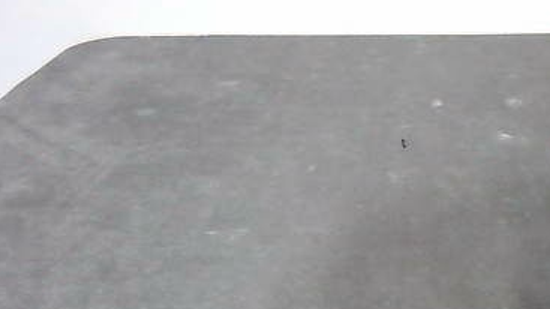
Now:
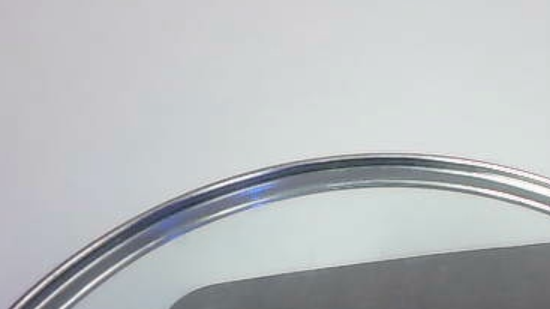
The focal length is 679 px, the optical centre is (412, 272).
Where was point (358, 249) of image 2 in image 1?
[315, 13]
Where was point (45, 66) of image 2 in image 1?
out of view
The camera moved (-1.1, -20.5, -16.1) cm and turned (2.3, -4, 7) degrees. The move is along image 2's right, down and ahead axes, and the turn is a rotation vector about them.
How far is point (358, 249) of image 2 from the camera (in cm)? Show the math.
Same point in image 1: (315, 13)
Lens distortion: small
With the camera's turn undone = (315, 13) rotated by (-2.3, 4, -7) degrees = (335, 56)
Parallax in y = 56 - 249 = -193 px
Pixels from centre = 56 - 272 = -216 px
Depth = (focal length * move down - pixels from centre * move ahead) / parallax = (679 * (-20.5) - (-216) * (-16.1)) / (-193) = (-13919.5 - 3477.6) / (-193) = -17397.1 / (-193) = 90.1 cm
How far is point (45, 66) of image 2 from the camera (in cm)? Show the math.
Same point in image 1: out of view, so can't triangulate
Estimated depth ~ 73.7 cm
